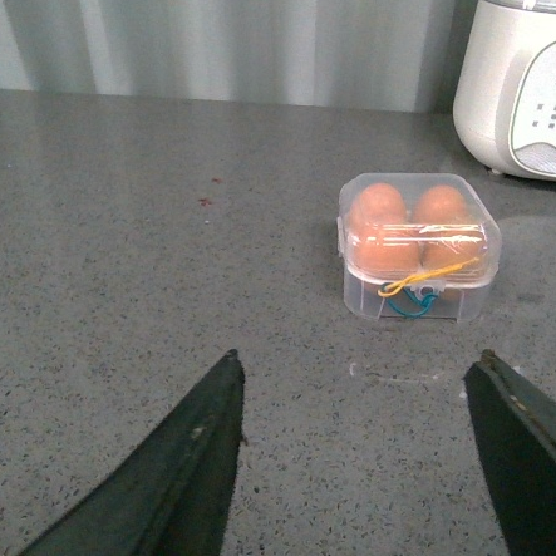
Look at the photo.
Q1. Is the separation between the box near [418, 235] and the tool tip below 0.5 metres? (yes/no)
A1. yes

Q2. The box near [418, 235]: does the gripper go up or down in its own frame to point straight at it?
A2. down

